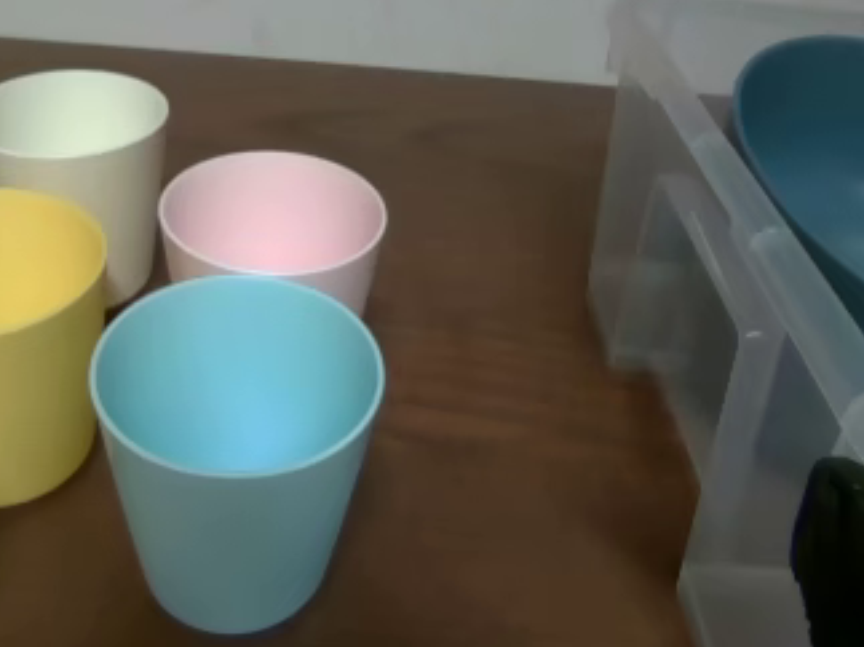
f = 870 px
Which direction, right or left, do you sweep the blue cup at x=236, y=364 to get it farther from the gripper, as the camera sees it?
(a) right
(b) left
b
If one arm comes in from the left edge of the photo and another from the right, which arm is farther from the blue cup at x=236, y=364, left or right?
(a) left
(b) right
b
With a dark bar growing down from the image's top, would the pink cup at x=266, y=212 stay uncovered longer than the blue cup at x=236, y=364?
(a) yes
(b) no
b
